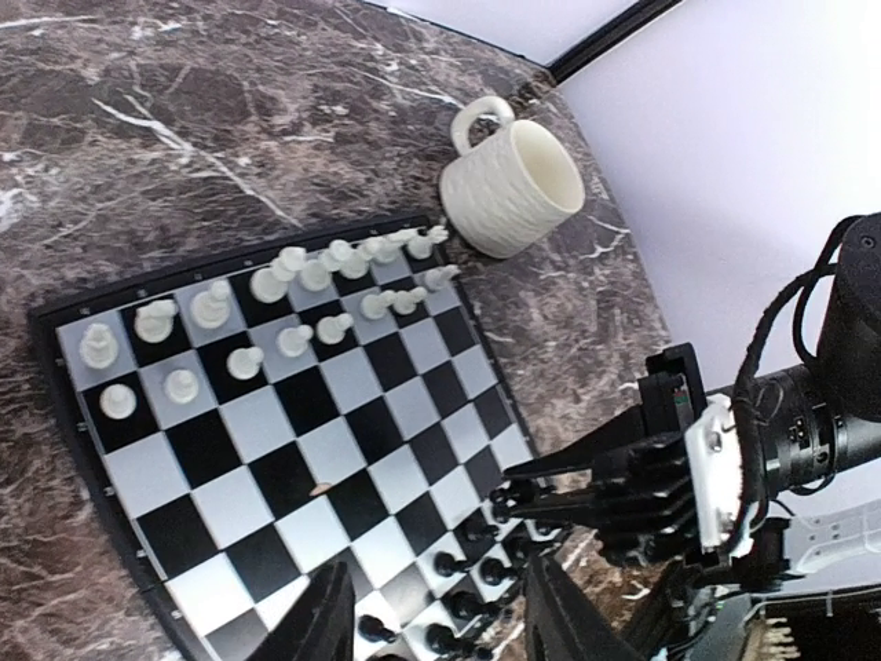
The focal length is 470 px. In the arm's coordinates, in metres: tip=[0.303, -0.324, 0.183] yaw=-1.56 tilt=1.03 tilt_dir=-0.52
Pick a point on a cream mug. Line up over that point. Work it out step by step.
Cream mug: pixel (512, 186)
Spot straight below the gripper: (234, 544)
Gap right in the image ≈ 0.152 m
Gap up in the image ≈ 0.250 m
Image right, in the arm's axes = (cos(yaw), sin(yaw)) = (cos(-1.56), sin(-1.56)) = (0.011, -1.000)
Image up, in the arm's axes = (-sin(yaw), cos(yaw)) = (1.000, 0.011)
Move = gap right × image right + gap up × image up = 0.152 × (0.011, -1.000) + 0.250 × (1.000, 0.011) = (0.252, -0.149) m
New position = tip + move = (0.303, -0.324) + (0.252, -0.149) = (0.555, -0.473) m
Length of the move = √(0.252² + (-0.149)²) = 0.293 m
Already lined up (within 0.02 m)? 0.293 ≥ 0.02, so no
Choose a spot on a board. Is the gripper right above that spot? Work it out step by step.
Board: pixel (359, 453)
Spot straight below the gripper: (234, 544)
Gap right in the image ≈ 0.069 m
Gap up in the image ≈ 0.054 m
Image right, in the arm's axes = (cos(yaw), sin(yaw)) = (cos(-1.56), sin(-1.56)) = (0.011, -1.000)
Image up, in the arm's axes = (-sin(yaw), cos(yaw)) = (1.000, 0.011)
Move = gap right × image right + gap up × image up = 0.069 × (0.011, -1.000) + 0.054 × (1.000, 0.011) = (0.055, -0.068) m
New position = tip + move = (0.303, -0.324) + (0.055, -0.068) = (0.358, -0.392) m
Length of the move = √(0.055² + (-0.068)²) = 0.087 m
Lined up (within 0.02 m)? 0.087 ≥ 0.02, so no
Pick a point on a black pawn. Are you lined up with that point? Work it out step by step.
Black pawn: pixel (375, 632)
Spot straight below the gripper: (234, 544)
Gap right in the image ≈ 0.077 m
Gap up in the image ≈ -0.049 m
Image right, in the arm's axes = (cos(yaw), sin(yaw)) = (cos(-1.56), sin(-1.56)) = (0.011, -1.000)
Image up, in the arm's axes = (-sin(yaw), cos(yaw)) = (1.000, 0.011)
Move = gap right × image right + gap up × image up = 0.077 × (0.011, -1.000) + (-0.049) × (1.000, 0.011) = (-0.048, -0.078) m
New position = tip + move = (0.303, -0.324) + (-0.048, -0.078) = (0.255, -0.402) m
Length of the move = √((-0.048)² + (-0.078)²) = 0.092 m
Lined up (within 0.02 m)? 0.092 ≥ 0.02, so no
